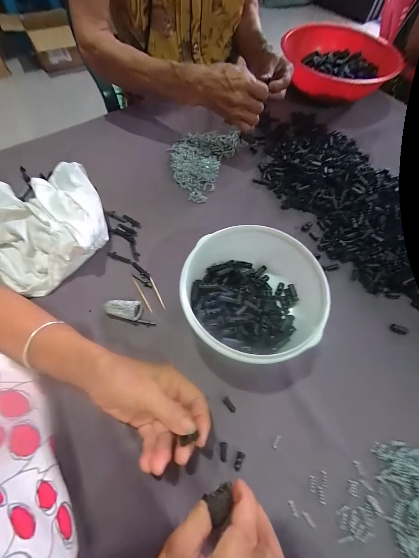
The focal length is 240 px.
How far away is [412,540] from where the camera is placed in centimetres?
22.7

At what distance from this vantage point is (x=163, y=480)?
0.247 m

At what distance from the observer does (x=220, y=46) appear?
20.08 inches

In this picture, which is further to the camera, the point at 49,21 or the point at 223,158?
the point at 49,21

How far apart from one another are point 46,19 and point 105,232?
1719mm

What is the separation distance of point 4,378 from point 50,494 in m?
0.109

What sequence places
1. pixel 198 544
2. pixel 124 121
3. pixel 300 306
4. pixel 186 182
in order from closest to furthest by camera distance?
pixel 198 544, pixel 300 306, pixel 186 182, pixel 124 121

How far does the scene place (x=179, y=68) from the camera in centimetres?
37.3

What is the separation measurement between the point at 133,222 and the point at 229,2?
19.50 inches

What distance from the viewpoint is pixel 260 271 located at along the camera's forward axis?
1.140 feet

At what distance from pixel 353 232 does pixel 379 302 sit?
111mm

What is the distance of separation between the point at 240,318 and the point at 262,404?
0.110 m

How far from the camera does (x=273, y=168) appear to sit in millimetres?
437

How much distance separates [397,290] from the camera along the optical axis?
0.339 meters

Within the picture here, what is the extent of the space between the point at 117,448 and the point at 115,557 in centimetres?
8.3

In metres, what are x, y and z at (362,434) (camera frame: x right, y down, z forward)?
(0.173, 0.177, 0.270)

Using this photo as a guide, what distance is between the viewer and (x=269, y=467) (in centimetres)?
25.2

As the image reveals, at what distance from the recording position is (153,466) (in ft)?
0.691

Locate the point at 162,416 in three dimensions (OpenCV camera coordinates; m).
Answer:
(-0.045, 0.131, 0.228)

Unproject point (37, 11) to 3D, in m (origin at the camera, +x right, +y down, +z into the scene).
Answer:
(-0.896, -1.397, 1.243)

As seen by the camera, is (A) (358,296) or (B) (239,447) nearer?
(B) (239,447)

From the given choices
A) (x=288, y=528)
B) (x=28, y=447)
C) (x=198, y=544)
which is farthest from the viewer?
(x=288, y=528)

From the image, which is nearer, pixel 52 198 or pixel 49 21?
pixel 52 198
